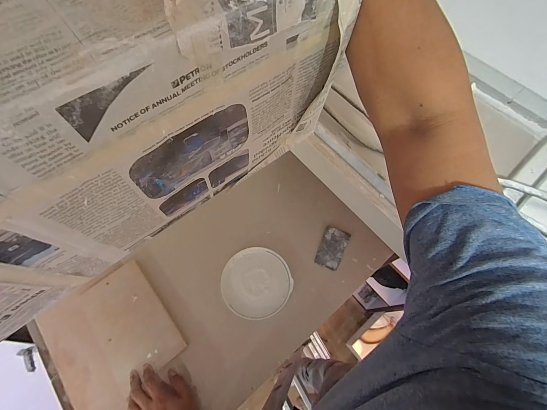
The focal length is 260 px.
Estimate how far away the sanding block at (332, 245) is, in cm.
71.1
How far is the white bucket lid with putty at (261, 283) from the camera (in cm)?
66.8
